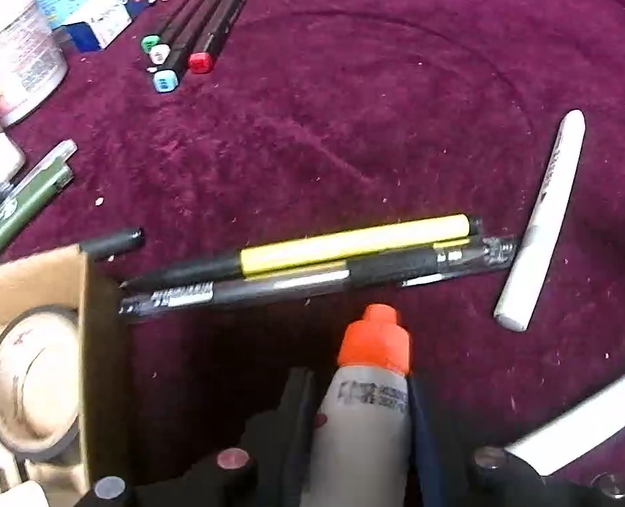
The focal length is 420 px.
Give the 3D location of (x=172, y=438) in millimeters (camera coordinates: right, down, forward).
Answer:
(-48, 60, 122)

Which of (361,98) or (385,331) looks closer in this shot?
(385,331)

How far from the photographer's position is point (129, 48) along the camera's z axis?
10.55 inches

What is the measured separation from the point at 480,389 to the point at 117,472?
11.6 centimetres

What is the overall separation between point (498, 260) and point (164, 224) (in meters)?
0.13

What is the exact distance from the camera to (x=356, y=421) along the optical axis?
9.7 centimetres

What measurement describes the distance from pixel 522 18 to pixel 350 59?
151 millimetres

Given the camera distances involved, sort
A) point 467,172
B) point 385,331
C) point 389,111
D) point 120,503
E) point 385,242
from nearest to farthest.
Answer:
1. point 120,503
2. point 385,331
3. point 385,242
4. point 467,172
5. point 389,111

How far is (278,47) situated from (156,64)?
3.27 inches

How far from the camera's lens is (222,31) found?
244 mm

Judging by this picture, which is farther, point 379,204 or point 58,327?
point 379,204

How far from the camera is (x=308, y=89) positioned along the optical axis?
20.8 cm

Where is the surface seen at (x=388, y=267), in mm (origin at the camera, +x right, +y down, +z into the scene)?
(25, 5, 138)

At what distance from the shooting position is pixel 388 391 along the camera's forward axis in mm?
104

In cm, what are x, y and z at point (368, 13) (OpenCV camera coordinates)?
(3.5, -16.9, 25.5)

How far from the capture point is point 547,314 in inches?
5.09

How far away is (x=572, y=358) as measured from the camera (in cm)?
11.9

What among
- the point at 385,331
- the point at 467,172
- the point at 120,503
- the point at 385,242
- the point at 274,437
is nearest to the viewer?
the point at 120,503

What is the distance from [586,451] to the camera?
96 millimetres

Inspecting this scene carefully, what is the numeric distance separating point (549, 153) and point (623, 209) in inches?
1.78

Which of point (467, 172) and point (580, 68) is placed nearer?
point (467, 172)

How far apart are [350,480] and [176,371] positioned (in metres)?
0.07

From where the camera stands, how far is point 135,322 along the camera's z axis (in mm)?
143
